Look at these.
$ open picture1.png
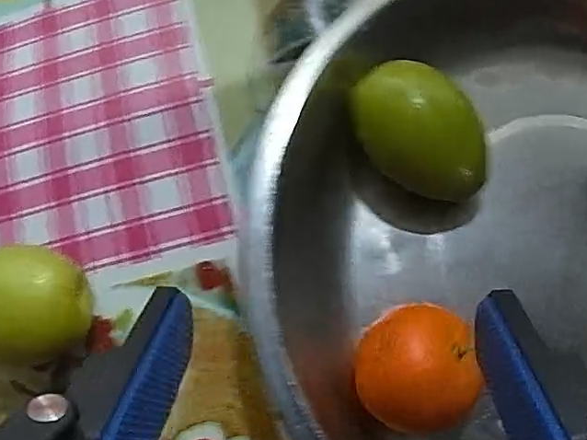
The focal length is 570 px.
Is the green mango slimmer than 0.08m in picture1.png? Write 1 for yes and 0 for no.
1
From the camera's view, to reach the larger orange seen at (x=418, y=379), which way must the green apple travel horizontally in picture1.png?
Right
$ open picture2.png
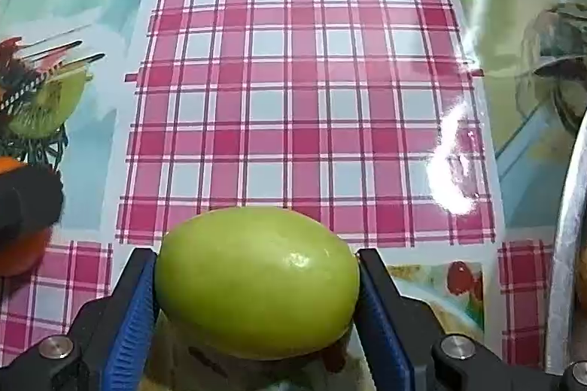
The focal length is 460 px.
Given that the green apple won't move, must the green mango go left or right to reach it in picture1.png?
Left
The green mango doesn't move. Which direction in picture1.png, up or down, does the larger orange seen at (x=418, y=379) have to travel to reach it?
Up
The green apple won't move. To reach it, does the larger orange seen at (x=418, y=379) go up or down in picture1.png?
Up
